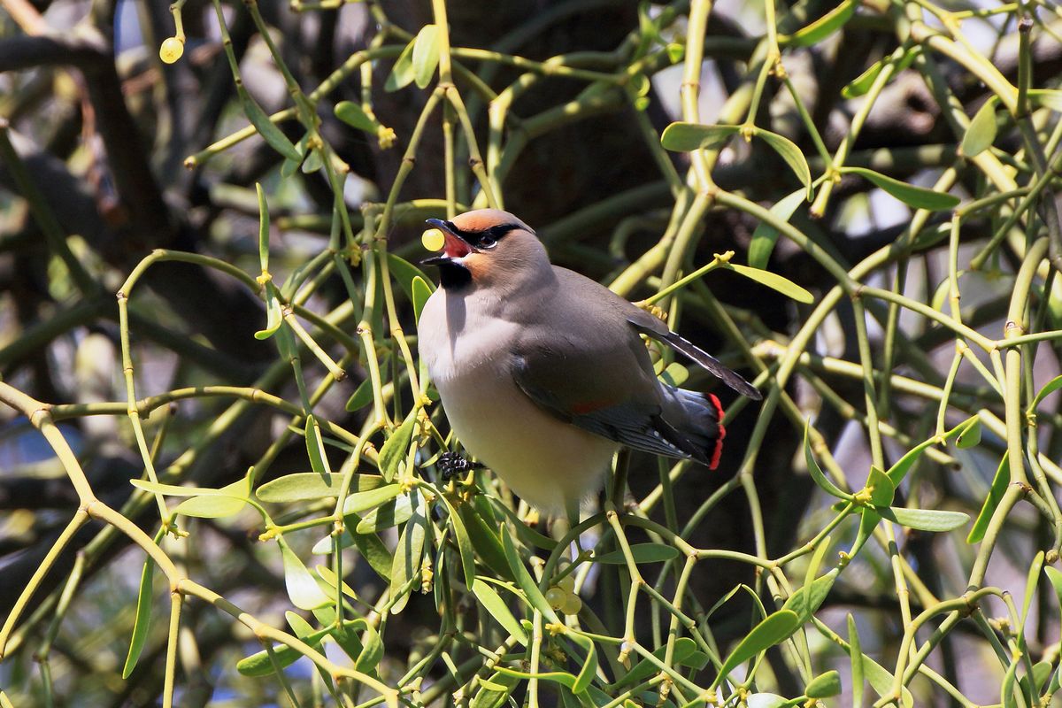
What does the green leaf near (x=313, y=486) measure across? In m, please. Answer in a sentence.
The span of the green leaf near (x=313, y=486) from edge to edge is 0.009 m.
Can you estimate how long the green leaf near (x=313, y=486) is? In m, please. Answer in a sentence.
The maximum extent of the green leaf near (x=313, y=486) is roughly 0.044 m.
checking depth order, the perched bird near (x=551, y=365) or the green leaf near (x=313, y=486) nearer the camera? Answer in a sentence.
Weighing the perched bird near (x=551, y=365) against the green leaf near (x=313, y=486) for camera distance, the nearer is the green leaf.
